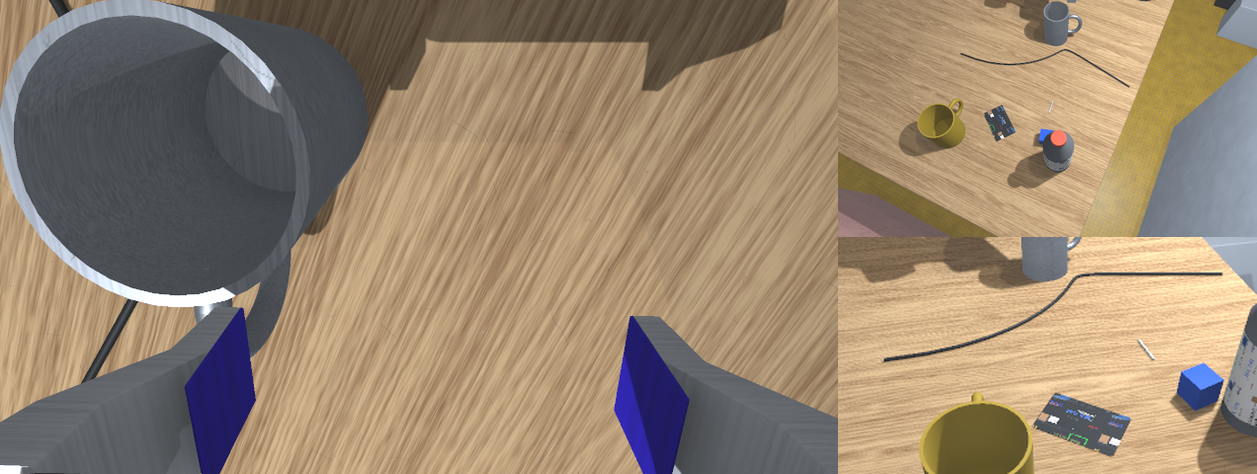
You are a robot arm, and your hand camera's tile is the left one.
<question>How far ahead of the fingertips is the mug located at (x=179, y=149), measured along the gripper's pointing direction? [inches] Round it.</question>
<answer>3</answer>
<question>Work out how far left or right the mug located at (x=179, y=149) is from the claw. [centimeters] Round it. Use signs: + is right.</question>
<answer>-9</answer>
